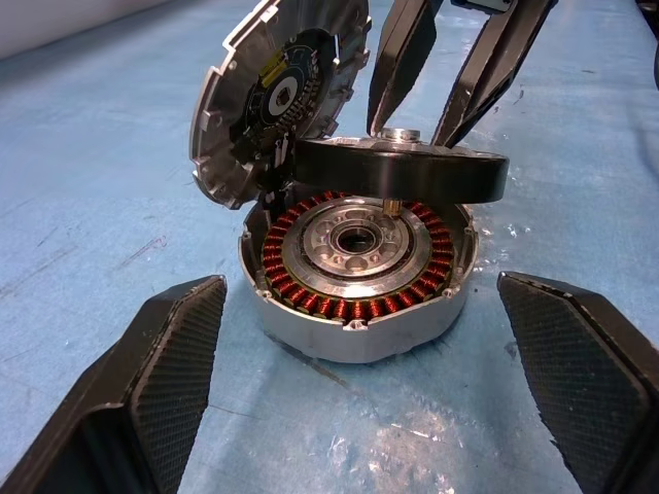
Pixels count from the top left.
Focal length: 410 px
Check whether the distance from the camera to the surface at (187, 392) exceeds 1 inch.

yes

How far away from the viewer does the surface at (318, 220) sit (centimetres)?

Somewhere near 16.3 centimetres.

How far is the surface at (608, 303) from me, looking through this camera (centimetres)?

I'd say 7.4 centimetres.

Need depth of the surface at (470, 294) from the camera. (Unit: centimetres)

Around 17.3 centimetres.

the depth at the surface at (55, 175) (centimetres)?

Roughly 26.7 centimetres from the viewpoint.

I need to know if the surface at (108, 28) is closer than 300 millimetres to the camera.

no

